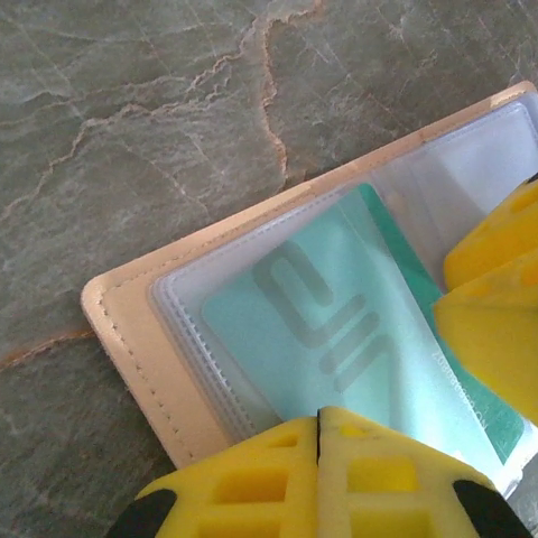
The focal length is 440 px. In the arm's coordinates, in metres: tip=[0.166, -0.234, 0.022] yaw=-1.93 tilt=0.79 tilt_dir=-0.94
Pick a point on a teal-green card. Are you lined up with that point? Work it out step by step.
Teal-green card: pixel (337, 336)
Going straight down, the gripper lands at: (299, 424)
Offset right in the picture ~ 0.006 m
Offset up in the picture ~ 0.020 m
Picture right, in the arm's axes = (cos(yaw), sin(yaw)) = (cos(-1.93), sin(-1.93)) = (-0.352, -0.936)
Picture up, in the arm's axes = (-sin(yaw), cos(yaw)) = (0.936, -0.352)
Move = offset right * picture right + offset up * picture up = 0.006 * (-0.352, -0.936) + 0.020 * (0.936, -0.352) = (0.017, -0.013) m
New position = tip + move = (0.166, -0.234) + (0.017, -0.013) = (0.183, -0.247) m
Length of the move = sqrt(0.017**2 + (-0.013)**2) = 0.021 m
Lined up (within 0.02 m)? 0.021 >= 0.02, so no
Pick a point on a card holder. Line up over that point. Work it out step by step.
Card holder: pixel (136, 336)
Going straight down, the gripper lands at: (299, 424)
Offset right in the picture ~ -0.037 m
Offset up in the picture ~ 0.020 m
Picture right, in the arm's axes = (cos(yaw), sin(yaw)) = (cos(-1.93), sin(-1.93)) = (-0.352, -0.936)
Picture up, in the arm's axes = (-sin(yaw), cos(yaw)) = (0.936, -0.352)
Move = offset right * picture right + offset up * picture up = -0.037 * (-0.352, -0.936) + 0.020 * (0.936, -0.352) = (0.032, 0.028) m
New position = tip + move = (0.166, -0.234) + (0.032, 0.028) = (0.198, -0.206) m
Length of the move = sqrt(0.032**2 + 0.028**2) = 0.043 m
Lined up before moving (within 0.02 m)? 0.043 >= 0.02, so no
